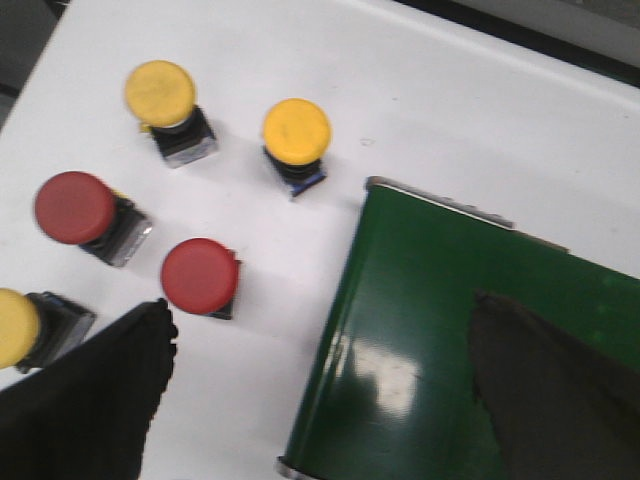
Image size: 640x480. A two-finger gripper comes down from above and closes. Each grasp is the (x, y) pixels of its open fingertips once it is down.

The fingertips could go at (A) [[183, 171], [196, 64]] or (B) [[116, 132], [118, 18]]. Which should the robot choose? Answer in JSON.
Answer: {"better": "A", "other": "slips"}

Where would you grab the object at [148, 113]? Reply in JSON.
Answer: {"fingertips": [[124, 135], [217, 95]]}

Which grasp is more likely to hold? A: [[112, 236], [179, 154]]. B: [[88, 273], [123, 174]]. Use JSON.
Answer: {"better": "B", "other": "finger_hits_object"}

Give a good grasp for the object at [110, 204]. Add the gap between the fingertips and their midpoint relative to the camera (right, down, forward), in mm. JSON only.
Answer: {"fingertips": [[60, 266], [127, 177]], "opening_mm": 60, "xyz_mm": [-126, 1, 275]}

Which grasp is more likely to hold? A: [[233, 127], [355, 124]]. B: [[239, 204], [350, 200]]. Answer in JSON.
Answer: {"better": "A", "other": "slips"}

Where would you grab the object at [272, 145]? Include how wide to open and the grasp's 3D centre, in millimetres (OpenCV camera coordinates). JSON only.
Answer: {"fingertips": [[246, 146], [344, 152]], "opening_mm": 59, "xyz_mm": [-15, -41, 294]}

